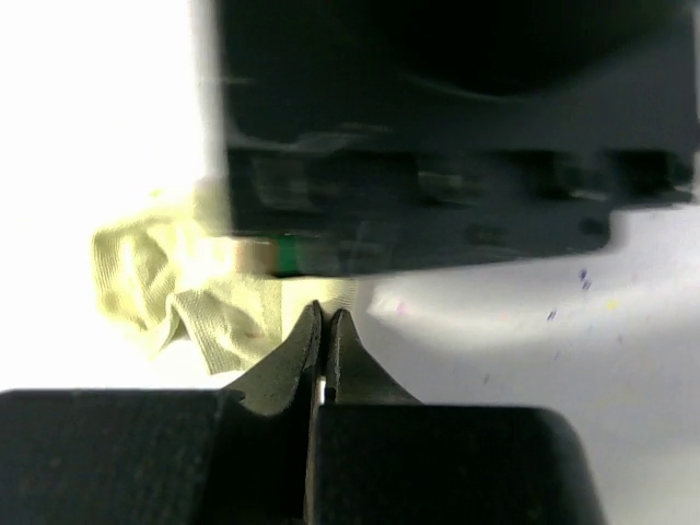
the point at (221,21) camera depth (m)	0.046
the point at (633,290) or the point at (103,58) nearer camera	point at (633,290)
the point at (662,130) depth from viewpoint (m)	0.063
